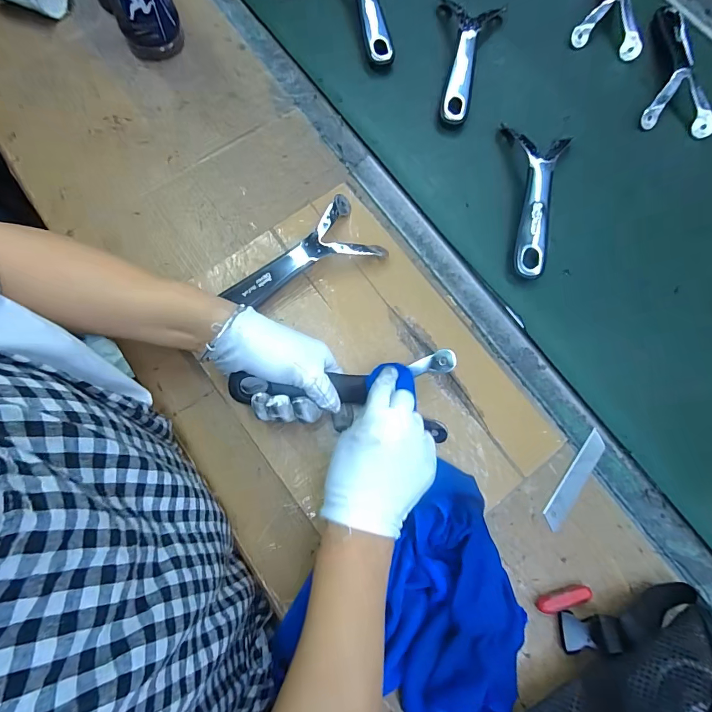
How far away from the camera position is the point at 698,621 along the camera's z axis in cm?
31.0

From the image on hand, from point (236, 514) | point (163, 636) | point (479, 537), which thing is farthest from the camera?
point (236, 514)

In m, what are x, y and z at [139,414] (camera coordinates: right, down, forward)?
(-0.167, 0.045, 0.300)

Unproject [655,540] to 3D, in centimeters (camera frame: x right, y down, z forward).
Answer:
(28.2, 17.3, 36.6)

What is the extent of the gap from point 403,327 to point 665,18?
57.5cm

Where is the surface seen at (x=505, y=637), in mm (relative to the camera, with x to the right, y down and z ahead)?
(126, 238, 328)

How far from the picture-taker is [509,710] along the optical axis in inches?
12.48

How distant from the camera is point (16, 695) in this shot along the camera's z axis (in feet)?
0.46

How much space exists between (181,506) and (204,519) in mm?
30

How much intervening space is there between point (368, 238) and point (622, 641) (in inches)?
16.93

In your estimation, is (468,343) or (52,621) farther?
(468,343)

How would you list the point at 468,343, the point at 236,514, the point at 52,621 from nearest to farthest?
the point at 52,621, the point at 236,514, the point at 468,343

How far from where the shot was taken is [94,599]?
174mm

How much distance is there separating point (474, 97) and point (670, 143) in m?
0.25

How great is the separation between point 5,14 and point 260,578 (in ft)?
2.43

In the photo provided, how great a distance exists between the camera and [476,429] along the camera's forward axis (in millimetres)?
385

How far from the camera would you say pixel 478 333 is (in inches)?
16.10

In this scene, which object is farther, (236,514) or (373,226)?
(373,226)

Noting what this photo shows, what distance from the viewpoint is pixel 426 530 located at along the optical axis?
1.068ft

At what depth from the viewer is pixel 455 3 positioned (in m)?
0.51

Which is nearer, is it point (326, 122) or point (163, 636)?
point (163, 636)

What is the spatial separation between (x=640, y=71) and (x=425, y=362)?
1.630 feet

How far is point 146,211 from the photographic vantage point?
434 mm
